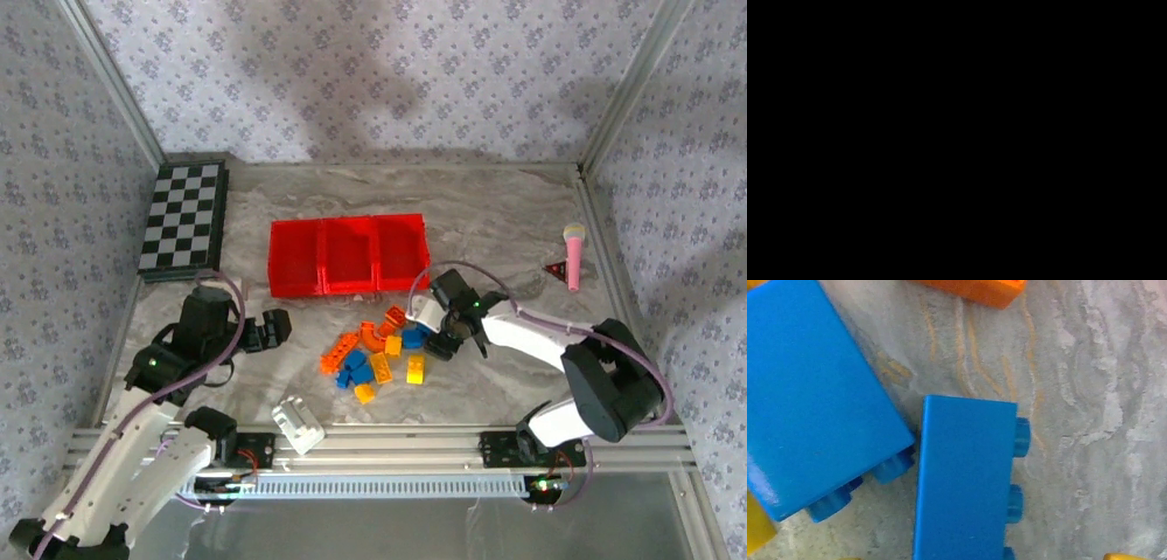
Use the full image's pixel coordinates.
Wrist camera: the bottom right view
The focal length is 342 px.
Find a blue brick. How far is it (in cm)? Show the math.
Pixel: (962, 505)
Opposite edges: (916, 504), (1021, 512)
Size in the image = sqrt((1021 - 916)^2 + (512 - 504)^2) = 105 px
True size: about 2.4 cm
Depth = focal length * true size / size in the image = 342 * 2.4 / 105 = 7.8 cm
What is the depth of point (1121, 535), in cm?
11.6
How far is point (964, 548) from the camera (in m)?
0.073
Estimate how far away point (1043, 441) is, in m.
0.106
